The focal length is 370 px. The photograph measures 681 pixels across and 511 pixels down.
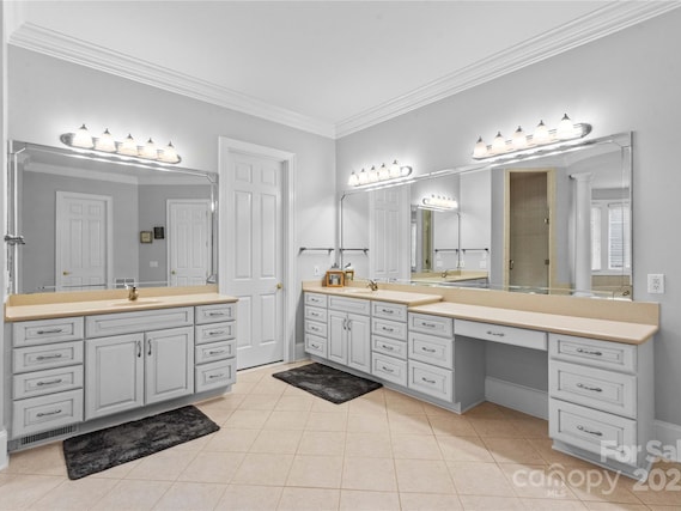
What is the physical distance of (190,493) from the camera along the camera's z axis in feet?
6.16

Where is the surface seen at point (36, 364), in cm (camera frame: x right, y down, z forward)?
(-187, 67, 228)

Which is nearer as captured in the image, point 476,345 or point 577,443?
point 577,443

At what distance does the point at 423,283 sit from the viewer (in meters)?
3.61

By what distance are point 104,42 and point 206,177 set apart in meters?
1.23

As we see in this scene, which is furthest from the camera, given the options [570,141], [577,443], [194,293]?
[194,293]

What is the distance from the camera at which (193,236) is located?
3.41 m

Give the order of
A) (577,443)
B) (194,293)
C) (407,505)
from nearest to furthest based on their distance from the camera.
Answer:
(407,505), (577,443), (194,293)

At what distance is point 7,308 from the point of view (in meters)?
2.46

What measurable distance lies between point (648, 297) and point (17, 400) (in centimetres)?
388

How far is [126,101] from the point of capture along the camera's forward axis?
309cm

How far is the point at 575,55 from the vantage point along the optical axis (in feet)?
8.42

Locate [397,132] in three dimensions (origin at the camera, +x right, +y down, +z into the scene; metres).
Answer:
(0.60, -1.29, 3.85)

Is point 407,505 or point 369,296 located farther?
point 369,296

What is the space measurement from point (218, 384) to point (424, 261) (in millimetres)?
2163

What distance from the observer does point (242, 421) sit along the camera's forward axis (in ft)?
8.85

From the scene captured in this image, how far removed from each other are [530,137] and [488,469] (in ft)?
7.51

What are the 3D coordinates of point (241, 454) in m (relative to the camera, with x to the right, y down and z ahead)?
(-0.61, 1.21, 2.26)

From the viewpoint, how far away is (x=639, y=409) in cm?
193

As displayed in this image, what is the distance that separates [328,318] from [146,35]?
287 cm

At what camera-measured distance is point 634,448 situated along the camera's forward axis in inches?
75.0

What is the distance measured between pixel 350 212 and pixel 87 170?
2.59 meters

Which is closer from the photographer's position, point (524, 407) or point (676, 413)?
point (676, 413)
